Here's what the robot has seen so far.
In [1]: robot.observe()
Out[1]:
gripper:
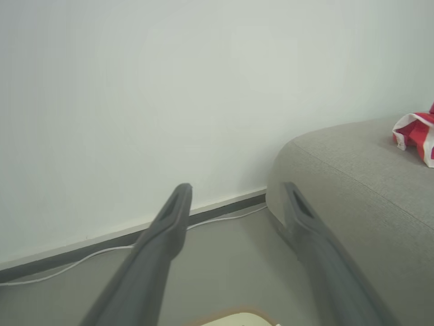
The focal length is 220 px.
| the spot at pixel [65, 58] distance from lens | 44.9 cm |
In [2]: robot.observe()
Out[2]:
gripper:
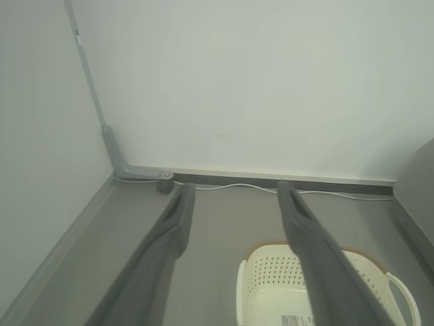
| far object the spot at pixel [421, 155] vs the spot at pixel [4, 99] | the spot at pixel [421, 155] |
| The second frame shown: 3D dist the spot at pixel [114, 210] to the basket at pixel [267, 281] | 57.9 cm |
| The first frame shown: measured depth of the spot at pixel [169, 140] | 61.7 cm |
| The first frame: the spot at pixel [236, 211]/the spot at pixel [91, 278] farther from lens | the spot at pixel [236, 211] |
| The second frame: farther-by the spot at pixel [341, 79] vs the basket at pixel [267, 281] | 9.7 cm |
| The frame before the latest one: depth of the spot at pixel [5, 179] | 50.7 cm |
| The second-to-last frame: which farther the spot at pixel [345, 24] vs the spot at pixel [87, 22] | the spot at pixel [345, 24] |
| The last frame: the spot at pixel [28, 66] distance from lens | 49.7 cm |
